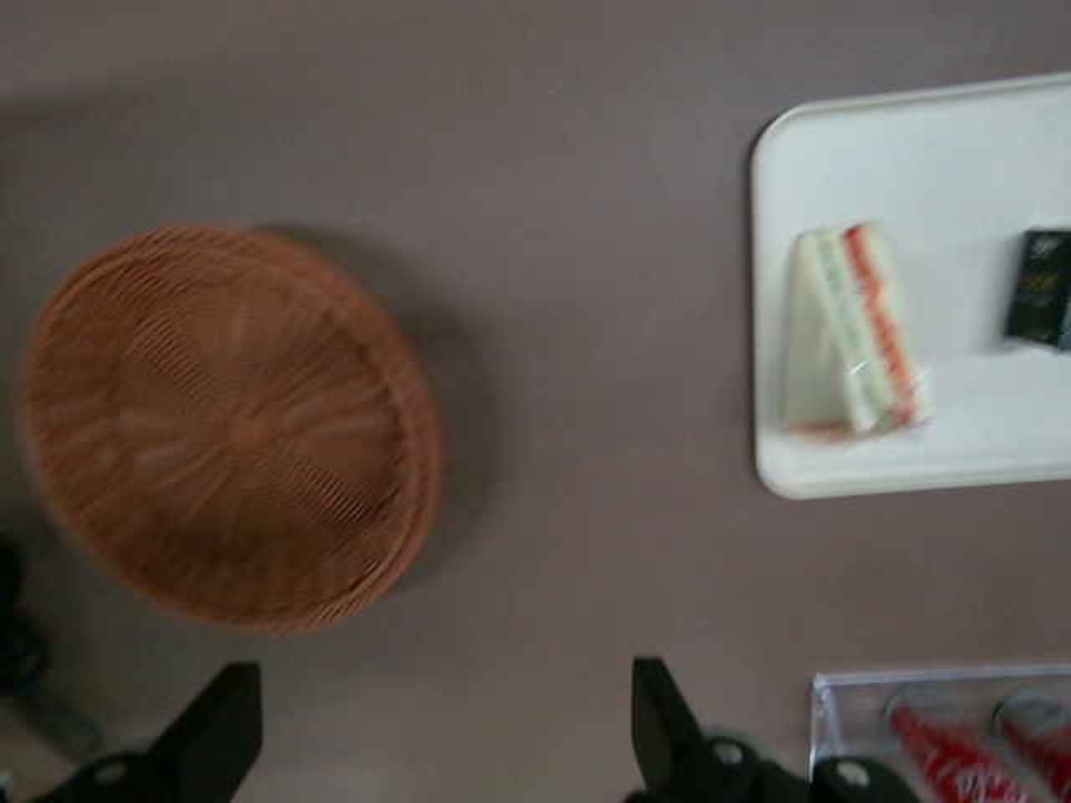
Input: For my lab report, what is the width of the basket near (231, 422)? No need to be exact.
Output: approx. 11 in
